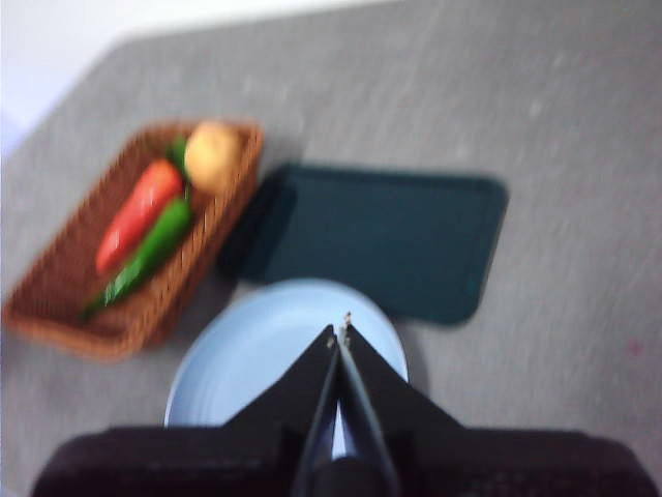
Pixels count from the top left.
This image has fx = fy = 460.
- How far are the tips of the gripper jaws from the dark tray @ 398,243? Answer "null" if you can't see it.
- About 31.5 centimeters.
